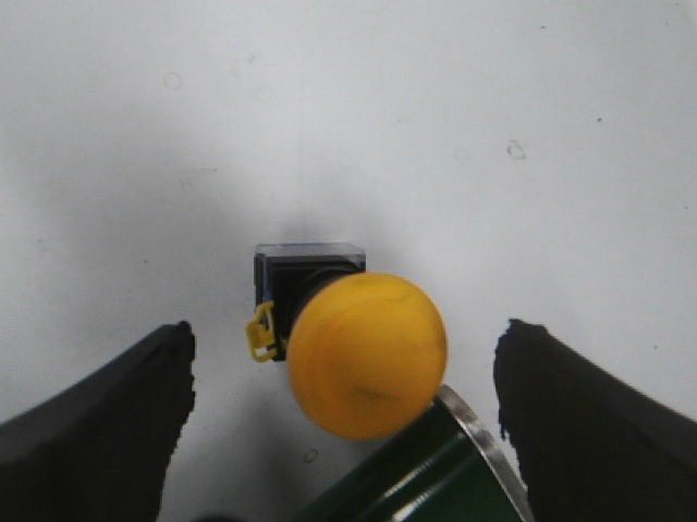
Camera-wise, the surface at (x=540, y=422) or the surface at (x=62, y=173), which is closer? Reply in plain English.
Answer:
The closer one is the surface at (x=540, y=422).
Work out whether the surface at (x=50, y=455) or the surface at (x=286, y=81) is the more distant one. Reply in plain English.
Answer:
The surface at (x=286, y=81), I'd say.
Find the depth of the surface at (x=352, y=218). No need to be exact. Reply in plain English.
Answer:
It's roughly 19 cm from the lens.
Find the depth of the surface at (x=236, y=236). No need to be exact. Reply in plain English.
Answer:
18 cm, roughly.
